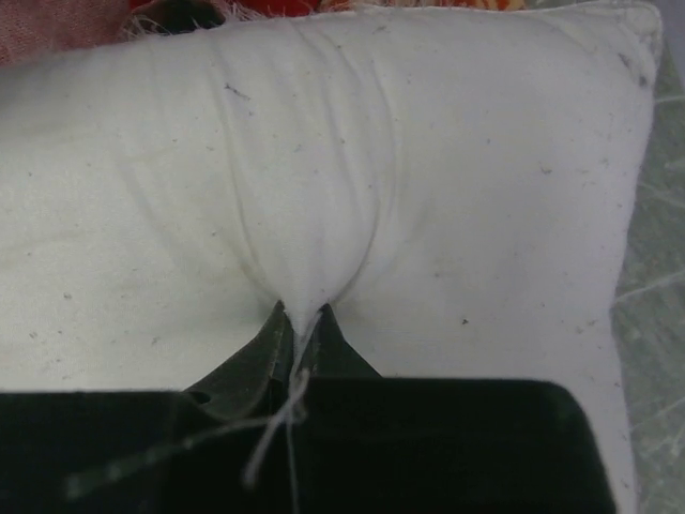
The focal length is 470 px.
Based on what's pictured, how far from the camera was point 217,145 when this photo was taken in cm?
13.1

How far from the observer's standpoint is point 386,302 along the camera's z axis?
14.8cm

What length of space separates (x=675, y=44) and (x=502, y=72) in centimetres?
32.6

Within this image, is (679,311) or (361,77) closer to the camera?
(361,77)

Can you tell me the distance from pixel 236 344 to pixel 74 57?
0.102 m

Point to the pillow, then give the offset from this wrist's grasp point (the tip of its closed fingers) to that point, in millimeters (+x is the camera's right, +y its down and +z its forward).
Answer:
[130,215], offset (-49, -30, -20)

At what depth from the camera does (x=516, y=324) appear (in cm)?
15.3

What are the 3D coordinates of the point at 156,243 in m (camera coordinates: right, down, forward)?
(-0.054, -0.004, 0.132)

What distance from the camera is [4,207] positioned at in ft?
0.410

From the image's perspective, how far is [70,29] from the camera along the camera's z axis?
0.807 ft

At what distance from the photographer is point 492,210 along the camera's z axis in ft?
0.496

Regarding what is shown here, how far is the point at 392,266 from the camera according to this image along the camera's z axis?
5.76 inches

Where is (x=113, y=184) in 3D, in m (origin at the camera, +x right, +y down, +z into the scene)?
(-0.065, -0.020, 0.128)

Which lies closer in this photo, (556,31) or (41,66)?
(41,66)

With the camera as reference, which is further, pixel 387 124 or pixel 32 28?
pixel 32 28

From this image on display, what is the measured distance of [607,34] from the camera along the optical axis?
16.8cm

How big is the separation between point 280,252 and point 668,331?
0.407 metres

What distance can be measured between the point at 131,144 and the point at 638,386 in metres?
0.436
